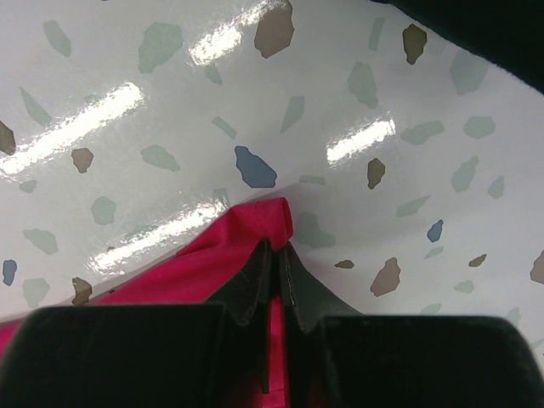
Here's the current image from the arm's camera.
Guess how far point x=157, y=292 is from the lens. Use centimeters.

15.5 centimeters

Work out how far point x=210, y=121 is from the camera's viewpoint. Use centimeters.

12.8 centimeters

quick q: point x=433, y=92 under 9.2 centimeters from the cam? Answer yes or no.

no

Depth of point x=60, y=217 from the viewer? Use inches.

5.7 inches

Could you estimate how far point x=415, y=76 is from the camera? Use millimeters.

121 millimeters

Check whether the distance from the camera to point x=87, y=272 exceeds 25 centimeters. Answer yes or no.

no

